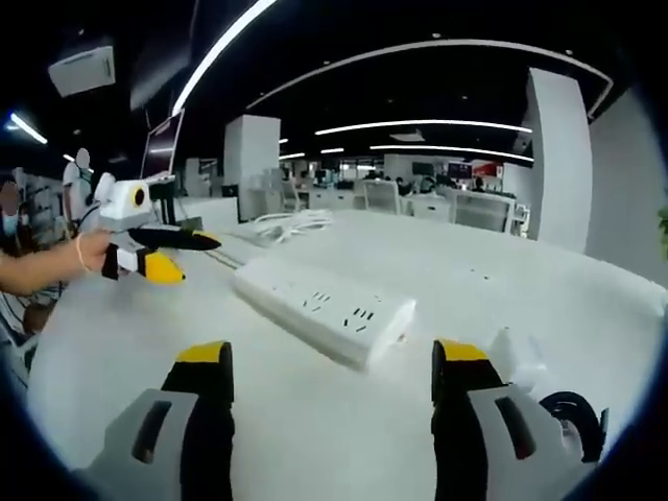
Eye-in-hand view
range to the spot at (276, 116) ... 4.32 m
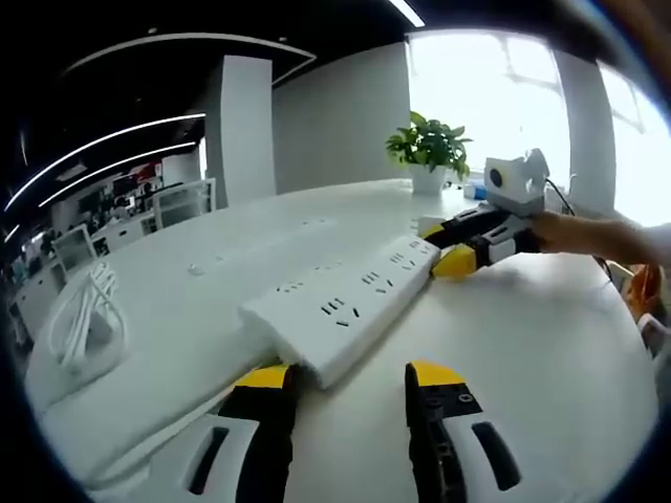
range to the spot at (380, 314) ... 0.15 m
